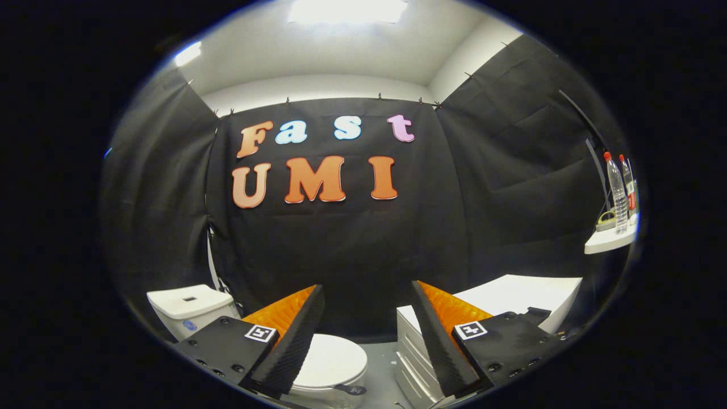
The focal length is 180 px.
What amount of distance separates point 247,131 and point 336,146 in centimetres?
89.0

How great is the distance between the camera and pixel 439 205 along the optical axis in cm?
123.6

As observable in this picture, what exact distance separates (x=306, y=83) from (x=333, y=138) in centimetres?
121.5

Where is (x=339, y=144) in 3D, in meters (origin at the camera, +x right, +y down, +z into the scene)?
(-0.211, -0.529, 1.258)

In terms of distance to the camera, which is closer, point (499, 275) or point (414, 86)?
point (499, 275)

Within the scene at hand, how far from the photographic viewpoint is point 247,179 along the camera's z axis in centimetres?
116.2

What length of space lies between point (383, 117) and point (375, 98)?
295 mm

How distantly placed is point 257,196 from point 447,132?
1672 mm

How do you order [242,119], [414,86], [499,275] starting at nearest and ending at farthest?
[499,275] → [242,119] → [414,86]

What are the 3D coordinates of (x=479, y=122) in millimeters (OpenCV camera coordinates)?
(858, -755, 1078)

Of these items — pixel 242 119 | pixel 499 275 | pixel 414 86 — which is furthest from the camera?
pixel 414 86

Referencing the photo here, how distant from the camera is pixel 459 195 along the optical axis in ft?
4.165

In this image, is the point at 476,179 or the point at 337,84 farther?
the point at 337,84

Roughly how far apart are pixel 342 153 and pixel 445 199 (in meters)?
0.827

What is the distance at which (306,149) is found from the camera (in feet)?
4.049

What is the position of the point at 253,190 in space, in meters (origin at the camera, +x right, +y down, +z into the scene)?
(-0.853, -0.144, 1.157)

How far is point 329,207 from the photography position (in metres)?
1.173

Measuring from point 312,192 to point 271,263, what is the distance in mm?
654

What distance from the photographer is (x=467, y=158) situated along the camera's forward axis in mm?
1224

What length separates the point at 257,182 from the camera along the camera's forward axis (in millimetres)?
1164

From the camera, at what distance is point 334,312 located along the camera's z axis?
1.067 m

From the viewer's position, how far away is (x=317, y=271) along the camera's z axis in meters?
1.107

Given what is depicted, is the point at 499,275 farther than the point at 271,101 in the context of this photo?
No
